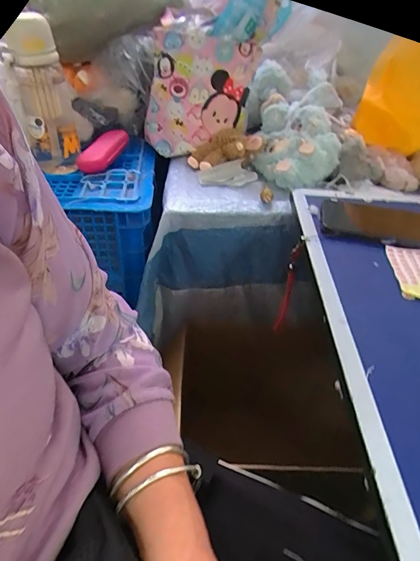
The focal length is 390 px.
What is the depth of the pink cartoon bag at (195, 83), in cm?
69.8
